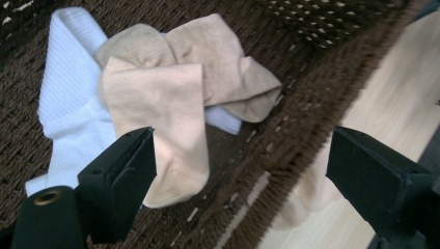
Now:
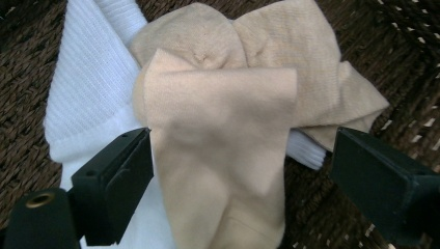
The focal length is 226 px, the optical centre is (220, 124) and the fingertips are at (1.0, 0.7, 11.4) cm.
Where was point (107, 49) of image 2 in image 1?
[78, 58]
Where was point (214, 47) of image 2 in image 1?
[150, 53]
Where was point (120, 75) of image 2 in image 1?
[89, 75]
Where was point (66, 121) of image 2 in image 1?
[54, 109]
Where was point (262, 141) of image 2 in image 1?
[185, 113]
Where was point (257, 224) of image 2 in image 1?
[191, 172]
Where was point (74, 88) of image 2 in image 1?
[57, 86]
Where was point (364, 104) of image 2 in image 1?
[261, 84]
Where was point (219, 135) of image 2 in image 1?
[155, 110]
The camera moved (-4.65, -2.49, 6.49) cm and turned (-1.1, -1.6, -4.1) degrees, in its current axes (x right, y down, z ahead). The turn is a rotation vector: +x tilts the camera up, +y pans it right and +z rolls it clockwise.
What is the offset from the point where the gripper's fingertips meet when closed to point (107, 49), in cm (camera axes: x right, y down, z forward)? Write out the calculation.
In image 1: (78, 58)
Lens distortion: small
Corrected for the turn = (78, 58) rotated by (1.1, 1.6, 4.1) degrees = (91, 45)
Shift in x = 91 - 107 = -16 px
Pixels from centre = 91 - 220 = -129 px
Depth = (focal length * move right - pixels from centre * move ahead) / shift = (226 * (-4.65) - (-129) * 6.49) / (-16) = (-1050.9 - (-837.21)) / (-16) = -213.69 / (-16) = 13.4 cm
Right of the camera = (x - centre x) * depth / focal length = (107 - 220) * 13.4 / 226 = -6.7 cm
Down from the camera = (y - centre y) * depth / focal length = (49 - 124) * 13.4 / 226 = -4.4 cm
From the fingertips = (right, down, depth) - fingertips = (-6.7, -4.4, 13.4) - (1.0, 0.7, 11.4) = (-7.7, -5.1, 2.0) cm
Between the fingers? no
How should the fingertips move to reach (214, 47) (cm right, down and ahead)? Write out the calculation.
In image 1: (150, 53)
Lens distortion: small
Corrected for the turn = (150, 53) rotated by (1.1, 1.6, 4.1) degrees = (162, 44)
Shift in x = 162 - 214 = -52 px
Pixels from centre = 162 - 220 = -58 px
Depth = (focal length * move right - pixels from centre * move ahead) / shift = (226 * (-4.65) - (-58) * 6.49) / (-52) = (-1050.9 - (-376.42)) / (-52) = -674.48 / (-52) = 13.0 cm
Right of the camera = (x - centre x) * depth / focal length = (214 - 220) * 13.0 / 226 = -0.3 cm
Down from the camera = (y - centre y) * depth / focal length = (47 - 124) * 13.0 / 226 = -4.4 cm
From the fingertips = (right, down, depth) - fingertips = (-0.3, -4.4, 13.0) - (1.0, 0.7, 11.4) = (-1.3, -5.1, 1.6) cm
Between the fingers? no
